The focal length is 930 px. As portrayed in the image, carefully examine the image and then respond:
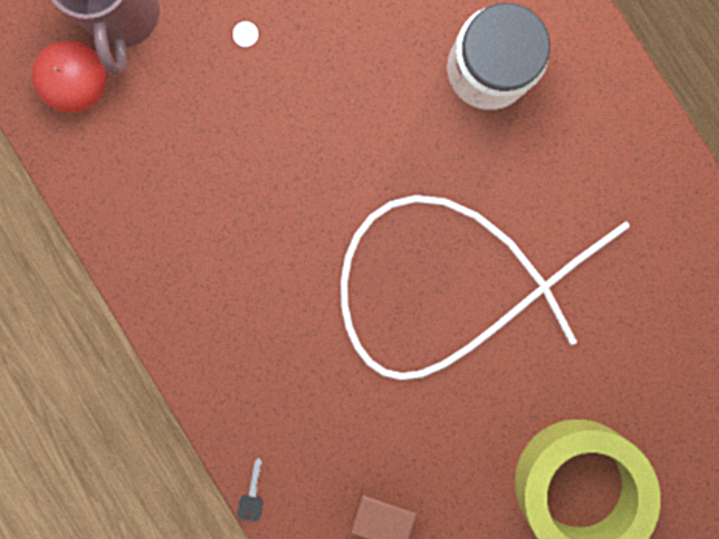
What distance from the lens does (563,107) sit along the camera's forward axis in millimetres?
828

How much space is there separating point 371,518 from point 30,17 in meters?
0.534

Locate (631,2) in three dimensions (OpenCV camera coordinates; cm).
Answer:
(43.1, -42.3, 145.3)

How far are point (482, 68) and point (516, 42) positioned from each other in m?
0.034

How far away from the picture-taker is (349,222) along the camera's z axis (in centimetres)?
83.0

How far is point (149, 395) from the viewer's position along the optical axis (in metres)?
1.749

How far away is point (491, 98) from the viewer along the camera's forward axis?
2.499 ft

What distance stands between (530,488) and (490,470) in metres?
0.055

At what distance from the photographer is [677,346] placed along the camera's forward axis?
836 mm

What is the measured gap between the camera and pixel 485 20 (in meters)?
0.725

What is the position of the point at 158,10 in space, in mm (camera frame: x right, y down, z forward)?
(-181, -233, 819)

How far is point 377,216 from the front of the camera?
825 mm

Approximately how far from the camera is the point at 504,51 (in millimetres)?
726
